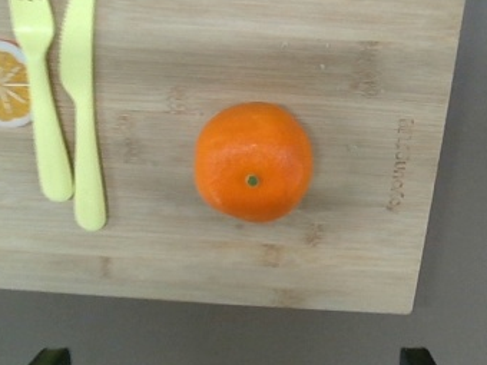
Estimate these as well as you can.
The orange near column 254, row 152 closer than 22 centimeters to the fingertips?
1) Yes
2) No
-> 1
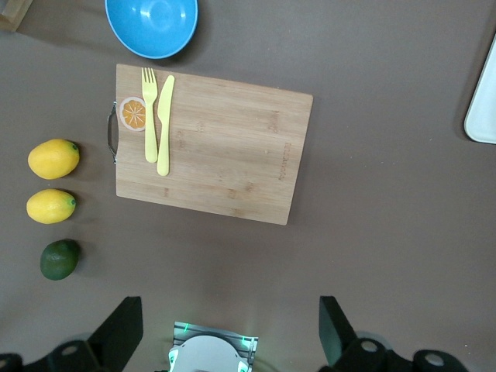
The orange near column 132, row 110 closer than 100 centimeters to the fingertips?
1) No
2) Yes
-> 2
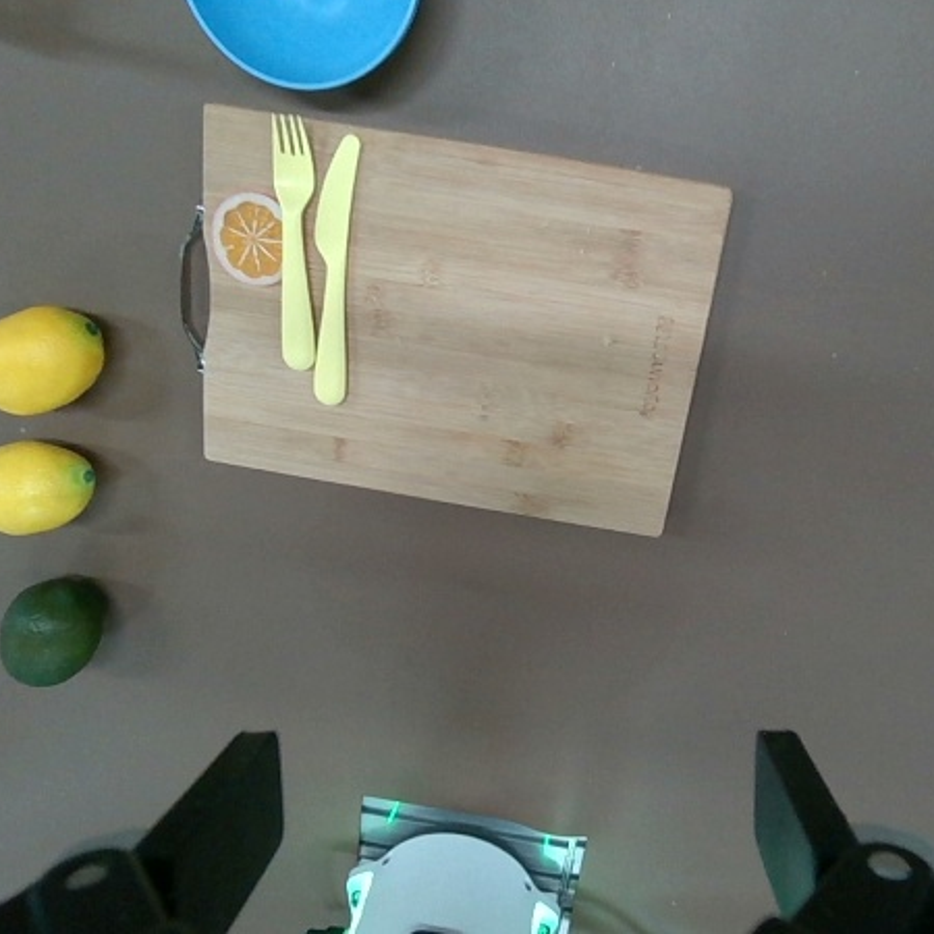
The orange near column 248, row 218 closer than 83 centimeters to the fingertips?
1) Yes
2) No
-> 1
